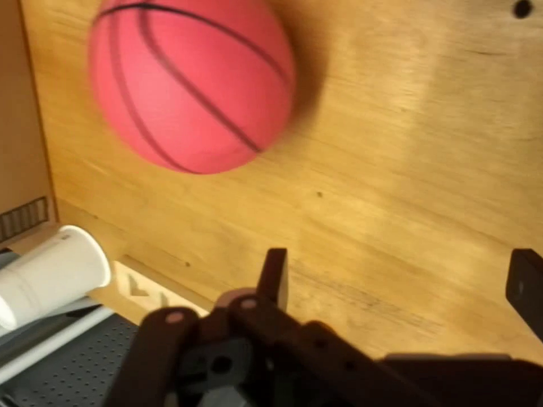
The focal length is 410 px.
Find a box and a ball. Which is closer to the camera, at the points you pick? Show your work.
Box: at (4, 177), depth ~ 44.2 cm
Ball: at (192, 61), depth ~ 21.7 cm
Compare the depths: 21.7 < 44.2
Closer to the camera: ball
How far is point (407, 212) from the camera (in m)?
0.300
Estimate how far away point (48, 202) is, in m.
0.506
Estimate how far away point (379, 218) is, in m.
0.312
